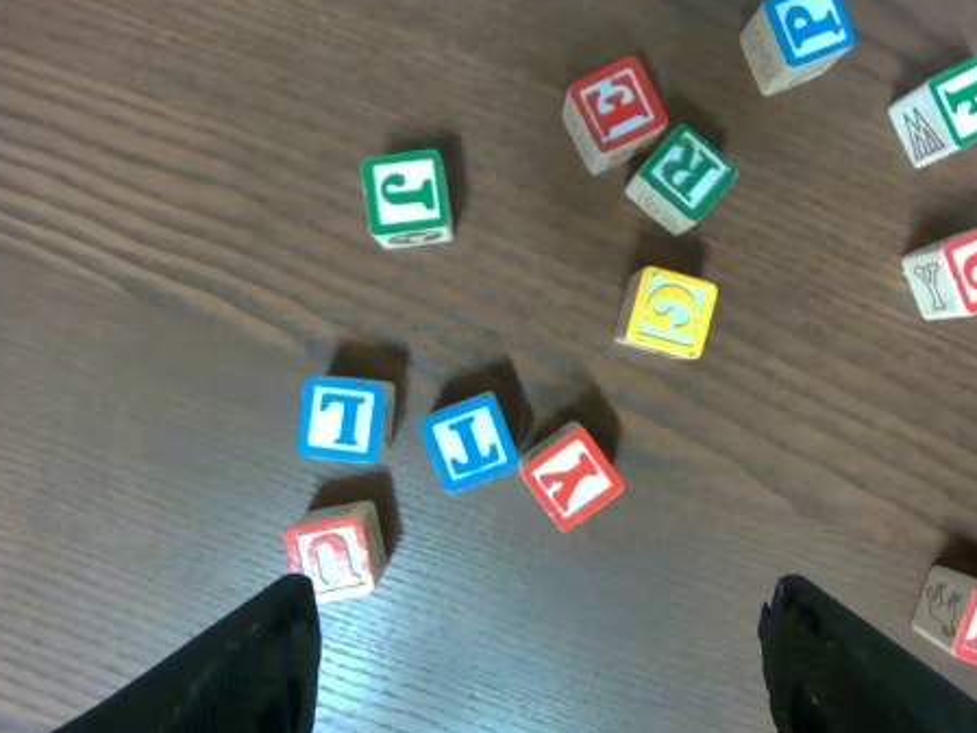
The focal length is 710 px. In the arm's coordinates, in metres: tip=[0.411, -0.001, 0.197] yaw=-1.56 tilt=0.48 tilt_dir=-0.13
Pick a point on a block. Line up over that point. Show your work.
Block: at (799, 31)
Where the gripper would land: (499, 464)
Gap right in the image ~ 0.114 m
Gap up in the image ~ 0.169 m
Image right, in the arm's axes = (cos(yaw), sin(yaw)) = (cos(-1.56), sin(-1.56)) = (0.011, -1.000)
Image up, in the arm's axes = (-sin(yaw), cos(yaw)) = (1.000, 0.011)
Move = gap right * image right + gap up * image up = 0.114 * (0.011, -1.000) + 0.169 * (1.000, 0.011) = (0.170, -0.112) m
Goal = tip + move = (0.411, -0.001) + (0.170, -0.112) = (0.581, -0.113) m
Distance to move = sqrt(0.170**2 + (-0.112)**2) = 0.204 m
Lined up to begin with (within 0.02 m)? 0.204 >= 0.02, so no
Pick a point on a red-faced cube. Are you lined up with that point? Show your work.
Red-faced cube: at (614, 118)
Where the gripper would land: (499, 464)
Gap right in the image ~ 0.042 m
Gap up in the image ~ 0.133 m
Image right, in the arm's axes = (cos(yaw), sin(yaw)) = (cos(-1.56), sin(-1.56)) = (0.011, -1.000)
Image up, in the arm's axes = (-sin(yaw), cos(yaw)) = (1.000, 0.011)
Move = gap right * image right + gap up * image up = 0.042 * (0.011, -1.000) + 0.133 * (1.000, 0.011) = (0.133, -0.041) m
Goal = tip + move = (0.411, -0.001) + (0.133, -0.041) = (0.544, -0.042) m
Distance to move = sqrt(0.133**2 + (-0.041)**2) = 0.139 m
Lined up (within 0.02 m)? 0.139 >= 0.02, so no
